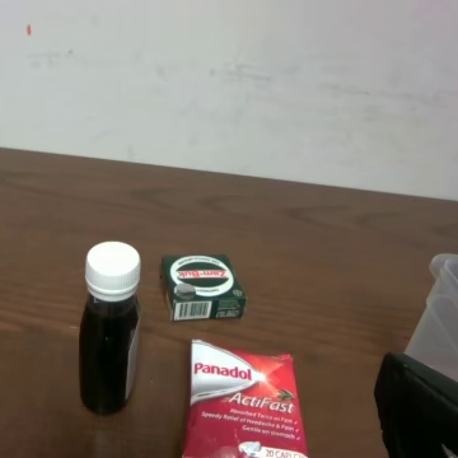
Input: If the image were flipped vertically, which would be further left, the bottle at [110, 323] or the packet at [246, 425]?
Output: the bottle
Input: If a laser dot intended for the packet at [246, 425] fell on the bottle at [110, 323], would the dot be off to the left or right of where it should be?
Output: left
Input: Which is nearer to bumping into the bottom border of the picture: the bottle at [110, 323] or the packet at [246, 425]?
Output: the packet
